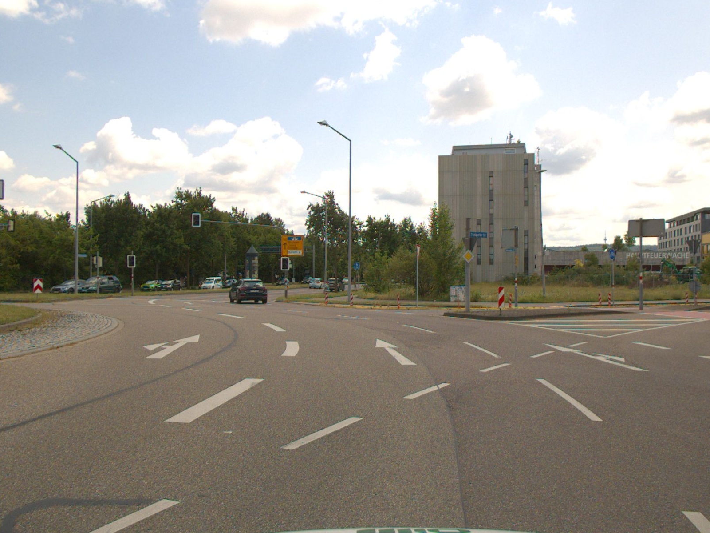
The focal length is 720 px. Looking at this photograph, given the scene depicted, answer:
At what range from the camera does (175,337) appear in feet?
50.4

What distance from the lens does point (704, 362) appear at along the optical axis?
1286 cm

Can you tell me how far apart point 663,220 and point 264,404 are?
3018 cm

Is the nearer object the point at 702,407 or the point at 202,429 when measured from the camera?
the point at 202,429

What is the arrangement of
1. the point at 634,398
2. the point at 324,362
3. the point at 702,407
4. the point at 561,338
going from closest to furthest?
1. the point at 702,407
2. the point at 634,398
3. the point at 324,362
4. the point at 561,338

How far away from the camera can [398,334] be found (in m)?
17.5

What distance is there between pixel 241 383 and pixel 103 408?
2089mm

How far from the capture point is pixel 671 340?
17217 millimetres

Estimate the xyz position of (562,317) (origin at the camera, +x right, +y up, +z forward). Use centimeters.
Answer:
(769, -179, 2635)

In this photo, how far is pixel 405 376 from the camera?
398 inches

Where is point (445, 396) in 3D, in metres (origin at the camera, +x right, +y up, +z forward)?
(1.08, -1.48, 8.56)

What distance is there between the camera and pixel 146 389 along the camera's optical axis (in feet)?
28.6

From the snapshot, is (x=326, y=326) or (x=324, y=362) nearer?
(x=324, y=362)

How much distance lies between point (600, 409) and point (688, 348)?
28.5 feet

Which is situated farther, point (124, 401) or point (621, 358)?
point (621, 358)

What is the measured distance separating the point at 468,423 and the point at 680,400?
3147 mm

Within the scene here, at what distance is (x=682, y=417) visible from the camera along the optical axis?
753cm

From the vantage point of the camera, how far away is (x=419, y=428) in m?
6.84

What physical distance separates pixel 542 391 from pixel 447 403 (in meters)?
1.52

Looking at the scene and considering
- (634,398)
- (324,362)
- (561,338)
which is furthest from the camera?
(561,338)

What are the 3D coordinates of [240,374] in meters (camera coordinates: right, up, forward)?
(-1.59, -1.42, 10.02)

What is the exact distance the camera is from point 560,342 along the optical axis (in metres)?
16.2

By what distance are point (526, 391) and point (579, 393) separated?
26.1 inches
